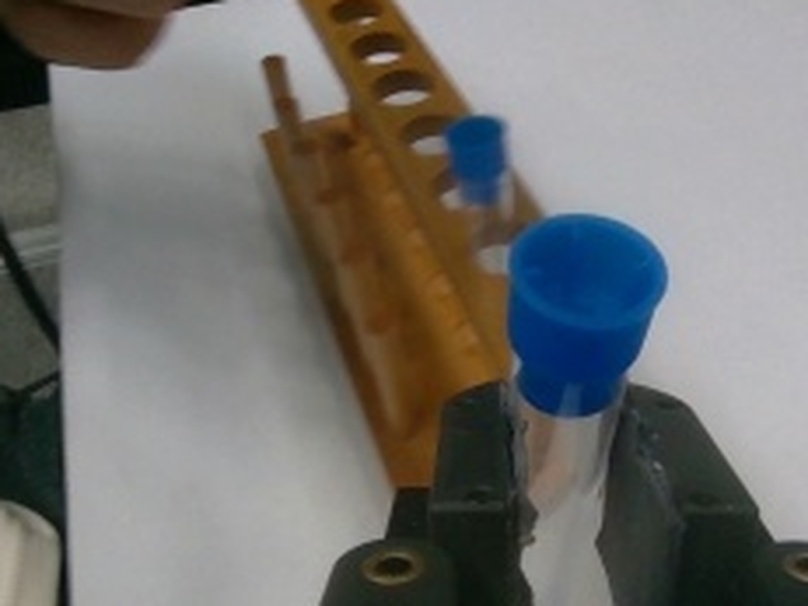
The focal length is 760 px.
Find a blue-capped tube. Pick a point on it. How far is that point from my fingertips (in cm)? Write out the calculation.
Where the fingertips would meet: pixel (544, 467), depth ≈ 11.2 cm
Blue-capped tube: pixel (477, 134), depth ≈ 19.4 cm
Ahead = object depth - fingertip depth = 19.4 - 11.2 = 8.2 cm
Right of the fingertips ≈ -1.1 cm
Down from the fingertips ≈ -7.9 cm
Straight-line distance = √(ahead² + right² + down²) = √(8.2² + (-1.1)² + (-7.9)²) = 11.4 cm
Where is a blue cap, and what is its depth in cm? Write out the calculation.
Pixel: (585, 295)
Edges: (508, 310), (647, 320)
Size in the image = √((647 - 508)² + (320 - 310)²) = 139 px
Actual size ≈ 1.2 cm
Depth = focal length × actual size / size in the image = 760 × 1.2 / 139 = 6.6 cm
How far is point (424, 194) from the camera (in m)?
0.24
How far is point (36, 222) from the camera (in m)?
1.30
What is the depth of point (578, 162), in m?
0.38
